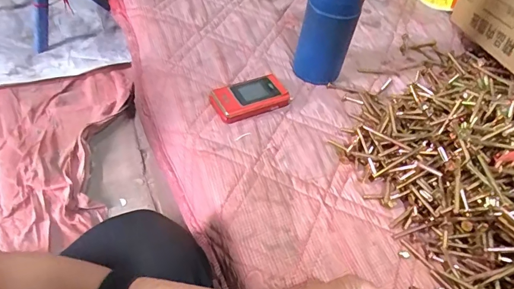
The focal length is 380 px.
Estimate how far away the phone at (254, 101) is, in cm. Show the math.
Opposite edges: (214, 108), (284, 86)
Physical size parallel to the image plane ≈ 10.3 cm
Apparent size = √((284 − 214)² + (108 − 86)²) = 73 px
Depth = focal length × physical size ÷ apparent size = 380 × 10.3 ÷ 73 = 53.6 cm
